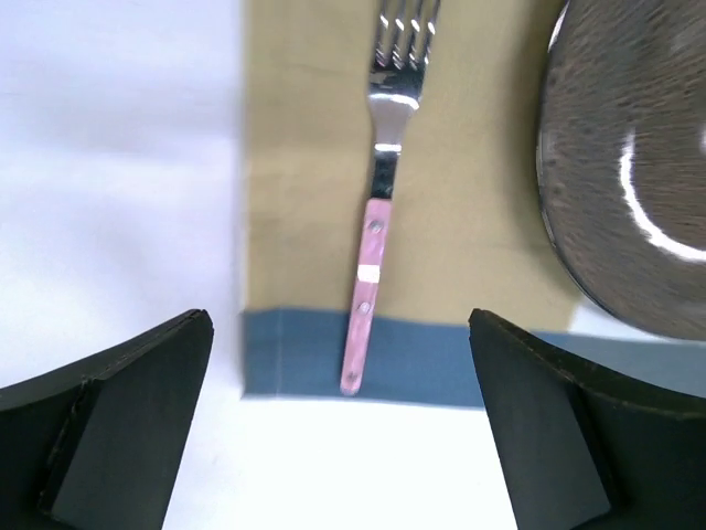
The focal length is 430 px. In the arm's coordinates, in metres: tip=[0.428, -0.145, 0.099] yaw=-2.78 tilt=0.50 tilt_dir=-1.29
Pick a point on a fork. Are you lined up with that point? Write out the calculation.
Fork: at (398, 69)
Spot straight below the gripper: (338, 247)
Offset right in the image ~ 0.028 m
Offset up in the image ~ 0.082 m
Image right, in the arm's axes = (cos(yaw), sin(yaw)) = (cos(-2.78), sin(-2.78)) = (-0.935, -0.354)
Image up, in the arm's axes = (-sin(yaw), cos(yaw)) = (0.354, -0.935)
Move = offset right * image right + offset up * image up = 0.028 * (-0.935, -0.354) + 0.082 * (0.354, -0.935) = (0.003, -0.087) m
Target = tip + move = (0.428, -0.145) + (0.003, -0.087) = (0.431, -0.232) m
Length of the move = sqrt(0.003**2 + (-0.087)**2) = 0.087 m
Lined up (within 0.02 m)? 0.087 >= 0.02, so no
